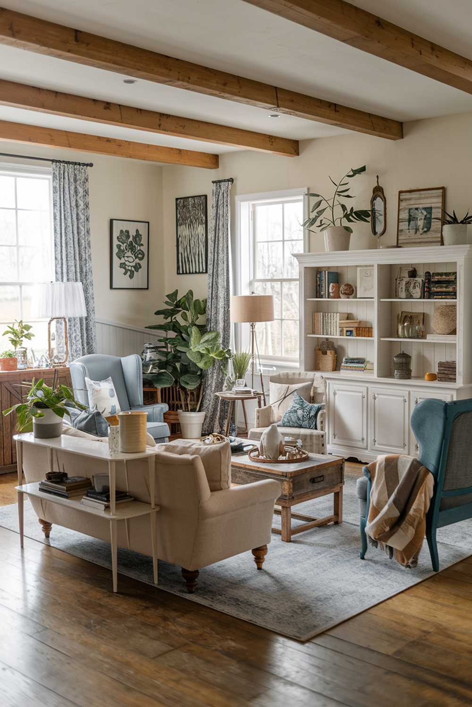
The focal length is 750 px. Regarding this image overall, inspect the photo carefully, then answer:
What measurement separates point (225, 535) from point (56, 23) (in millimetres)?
3013

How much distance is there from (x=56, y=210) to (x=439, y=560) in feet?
17.3

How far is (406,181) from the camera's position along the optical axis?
7.00m

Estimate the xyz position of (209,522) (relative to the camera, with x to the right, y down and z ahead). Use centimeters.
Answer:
(-14, 90, 398)

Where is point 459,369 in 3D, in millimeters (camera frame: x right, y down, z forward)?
(1923, 140, 6438)

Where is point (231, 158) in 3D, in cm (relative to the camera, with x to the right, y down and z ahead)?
(-6, -221, 851)

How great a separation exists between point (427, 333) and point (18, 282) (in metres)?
4.14

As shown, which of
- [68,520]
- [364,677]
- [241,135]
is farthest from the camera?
[241,135]

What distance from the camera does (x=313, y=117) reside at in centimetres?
601

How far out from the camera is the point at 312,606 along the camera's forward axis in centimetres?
387

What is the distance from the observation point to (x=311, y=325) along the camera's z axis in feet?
25.2

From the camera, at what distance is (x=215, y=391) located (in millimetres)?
8547

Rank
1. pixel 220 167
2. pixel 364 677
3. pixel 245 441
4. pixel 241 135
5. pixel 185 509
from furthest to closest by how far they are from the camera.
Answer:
pixel 220 167 > pixel 241 135 > pixel 245 441 > pixel 185 509 > pixel 364 677

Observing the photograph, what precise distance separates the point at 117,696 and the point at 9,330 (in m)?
5.02

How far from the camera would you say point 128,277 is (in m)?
8.84

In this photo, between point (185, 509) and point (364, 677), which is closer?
point (364, 677)

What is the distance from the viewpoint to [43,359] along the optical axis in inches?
299

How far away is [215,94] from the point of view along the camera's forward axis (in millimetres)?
5211

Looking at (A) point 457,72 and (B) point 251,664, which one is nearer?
(B) point 251,664

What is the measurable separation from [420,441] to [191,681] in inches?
78.7

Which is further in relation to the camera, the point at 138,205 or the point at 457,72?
the point at 138,205

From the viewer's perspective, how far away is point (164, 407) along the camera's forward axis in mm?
7570

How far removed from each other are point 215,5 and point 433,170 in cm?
340
